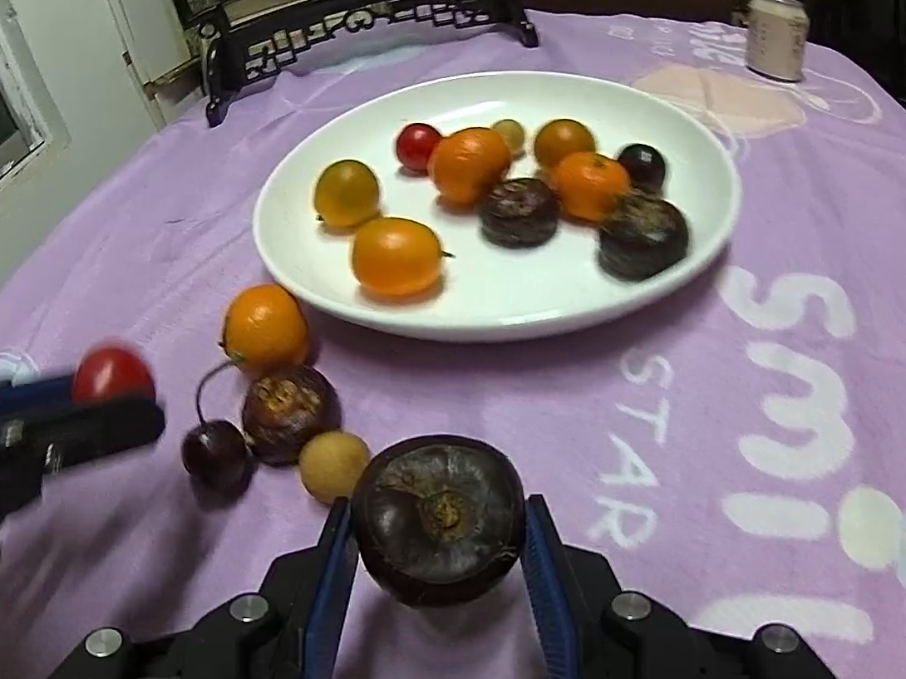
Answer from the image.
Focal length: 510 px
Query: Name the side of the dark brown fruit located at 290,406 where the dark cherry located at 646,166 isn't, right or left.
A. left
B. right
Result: A
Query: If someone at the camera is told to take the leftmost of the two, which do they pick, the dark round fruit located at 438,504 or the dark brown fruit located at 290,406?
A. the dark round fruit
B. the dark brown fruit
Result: B
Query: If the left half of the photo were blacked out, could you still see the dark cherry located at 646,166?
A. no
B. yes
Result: B
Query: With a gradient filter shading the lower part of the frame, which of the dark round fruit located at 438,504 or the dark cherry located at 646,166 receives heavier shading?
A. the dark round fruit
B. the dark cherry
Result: A
